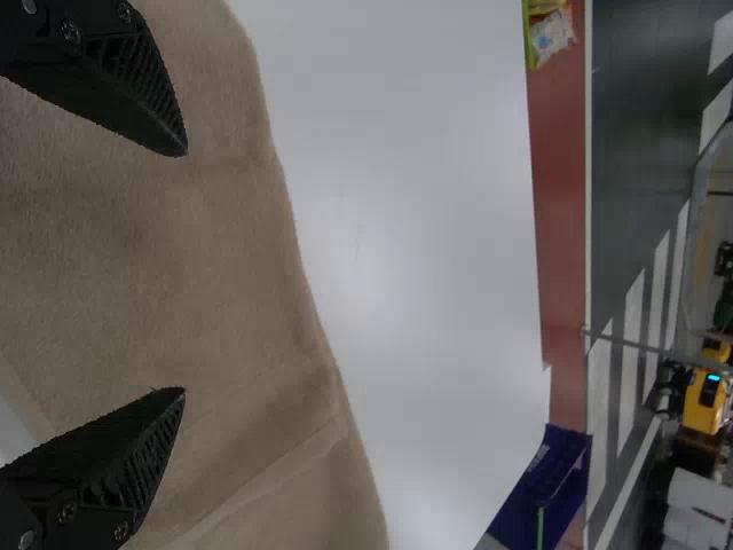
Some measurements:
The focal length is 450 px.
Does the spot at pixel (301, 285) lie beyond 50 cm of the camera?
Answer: no
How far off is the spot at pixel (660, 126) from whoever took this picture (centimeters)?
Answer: 411.3 cm
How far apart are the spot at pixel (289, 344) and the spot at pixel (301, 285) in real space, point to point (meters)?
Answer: 0.044 m
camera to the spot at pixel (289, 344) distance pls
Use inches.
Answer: 12.9 in
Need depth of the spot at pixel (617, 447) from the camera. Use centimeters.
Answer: 509.7 cm
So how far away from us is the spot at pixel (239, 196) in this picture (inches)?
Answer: 11.1 in
